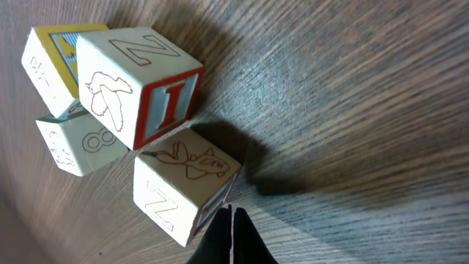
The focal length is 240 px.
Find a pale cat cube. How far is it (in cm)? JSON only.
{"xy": [186, 173], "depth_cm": 8.5}
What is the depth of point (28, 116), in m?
0.223
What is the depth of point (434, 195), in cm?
6.5
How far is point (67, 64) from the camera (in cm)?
9.2
